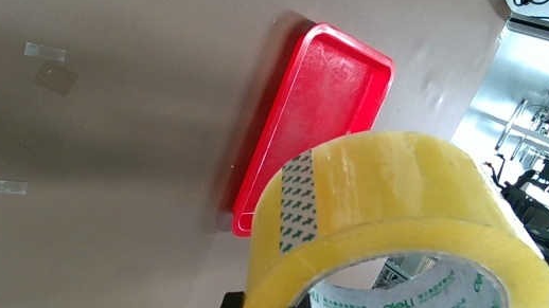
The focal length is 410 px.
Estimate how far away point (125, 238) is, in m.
0.51
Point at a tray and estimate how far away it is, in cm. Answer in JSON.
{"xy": [334, 88], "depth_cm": 68.0}
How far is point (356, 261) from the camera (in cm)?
12.4
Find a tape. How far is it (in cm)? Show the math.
Position in the image: (369, 196)
Edge pixels: (250, 257), (542, 260)
Span in pixels = √((542 - 250)² + (260 - 257)²) = 292 px
True span ≈ 9.3 cm
Distance from the camera = focal length · true span / span in pixels = 410 · 9.3 / 292 = 13.1 cm
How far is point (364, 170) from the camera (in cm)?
13.3
